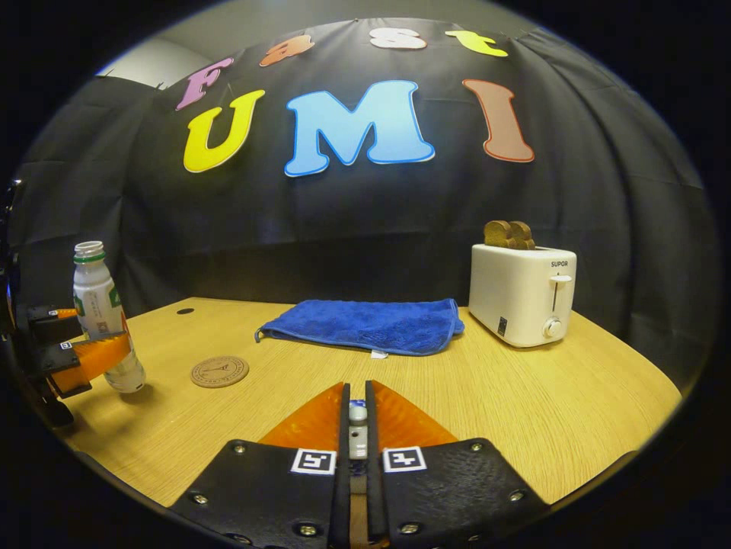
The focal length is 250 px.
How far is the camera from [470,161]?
0.498 metres

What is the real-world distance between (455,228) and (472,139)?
277 mm

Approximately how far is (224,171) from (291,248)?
0.345m

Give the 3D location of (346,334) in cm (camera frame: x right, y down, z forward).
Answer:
(-3.0, 11.0, 38.4)

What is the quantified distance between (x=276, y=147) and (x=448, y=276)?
1.896 ft

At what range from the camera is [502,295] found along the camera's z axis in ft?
1.138

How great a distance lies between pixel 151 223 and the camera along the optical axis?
24.59 inches

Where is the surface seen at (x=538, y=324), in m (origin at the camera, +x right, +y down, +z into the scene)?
(0.254, 0.079, 0.282)

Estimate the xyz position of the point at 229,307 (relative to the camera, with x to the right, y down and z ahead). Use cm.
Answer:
(-39.1, 10.7, 61.9)

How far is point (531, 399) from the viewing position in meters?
0.183

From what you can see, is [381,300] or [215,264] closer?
[381,300]

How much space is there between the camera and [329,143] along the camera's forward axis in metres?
0.518

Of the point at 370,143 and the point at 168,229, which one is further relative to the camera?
the point at 168,229

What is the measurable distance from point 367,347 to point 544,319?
277 millimetres

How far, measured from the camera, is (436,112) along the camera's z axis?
47.7cm

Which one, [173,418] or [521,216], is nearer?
[173,418]

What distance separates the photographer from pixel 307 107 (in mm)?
500

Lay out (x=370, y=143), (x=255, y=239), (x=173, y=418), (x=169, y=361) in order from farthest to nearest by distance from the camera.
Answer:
(x=255, y=239) > (x=370, y=143) > (x=169, y=361) > (x=173, y=418)

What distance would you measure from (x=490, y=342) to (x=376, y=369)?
199mm

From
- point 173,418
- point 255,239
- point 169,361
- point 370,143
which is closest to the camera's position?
point 173,418

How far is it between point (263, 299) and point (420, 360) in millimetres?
492

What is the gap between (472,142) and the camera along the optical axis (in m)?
0.487

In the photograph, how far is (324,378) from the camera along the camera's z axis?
0.911 ft
